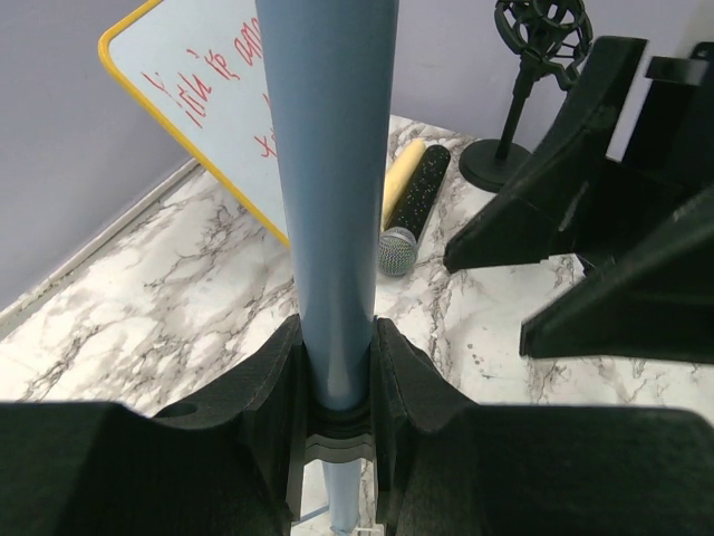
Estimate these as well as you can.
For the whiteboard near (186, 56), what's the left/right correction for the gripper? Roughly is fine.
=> 6 in left
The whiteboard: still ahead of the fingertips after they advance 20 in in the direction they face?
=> no
